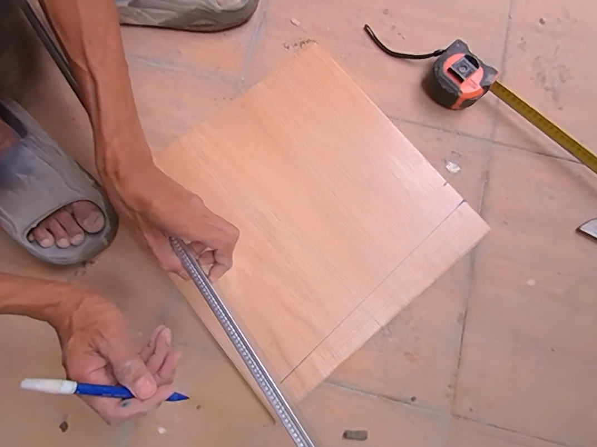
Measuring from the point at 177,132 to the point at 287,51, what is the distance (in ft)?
0.72

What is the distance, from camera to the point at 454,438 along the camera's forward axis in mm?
459

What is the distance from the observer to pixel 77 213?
0.48m

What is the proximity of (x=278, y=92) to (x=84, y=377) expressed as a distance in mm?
446

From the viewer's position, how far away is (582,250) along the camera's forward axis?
1.695ft

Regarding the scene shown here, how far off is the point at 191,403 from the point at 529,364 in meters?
0.45

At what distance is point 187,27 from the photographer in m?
0.57

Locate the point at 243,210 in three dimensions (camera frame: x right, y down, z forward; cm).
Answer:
(-7.8, -1.9, 51.2)

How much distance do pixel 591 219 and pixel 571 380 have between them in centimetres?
22.7

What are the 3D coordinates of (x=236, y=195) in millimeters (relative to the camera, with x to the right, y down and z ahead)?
(-89, -41, 516)

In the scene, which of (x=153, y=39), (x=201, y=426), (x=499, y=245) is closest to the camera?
(x=201, y=426)

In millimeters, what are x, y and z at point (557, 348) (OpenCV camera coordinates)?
(349, 169, 483)

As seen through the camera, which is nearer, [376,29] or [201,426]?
[201,426]

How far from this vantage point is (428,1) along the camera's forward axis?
0.61 metres

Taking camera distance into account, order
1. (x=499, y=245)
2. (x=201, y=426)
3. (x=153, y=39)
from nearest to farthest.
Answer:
(x=201, y=426)
(x=499, y=245)
(x=153, y=39)

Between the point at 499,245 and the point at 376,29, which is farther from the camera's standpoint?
the point at 376,29

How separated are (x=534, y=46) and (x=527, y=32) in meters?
0.03

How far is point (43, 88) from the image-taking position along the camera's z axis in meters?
0.56

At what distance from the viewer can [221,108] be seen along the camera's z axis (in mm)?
553

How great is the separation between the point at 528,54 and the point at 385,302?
477 millimetres

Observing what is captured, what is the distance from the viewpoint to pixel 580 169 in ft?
1.77

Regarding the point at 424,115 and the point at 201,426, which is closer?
the point at 201,426

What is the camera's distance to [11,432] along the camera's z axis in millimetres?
454
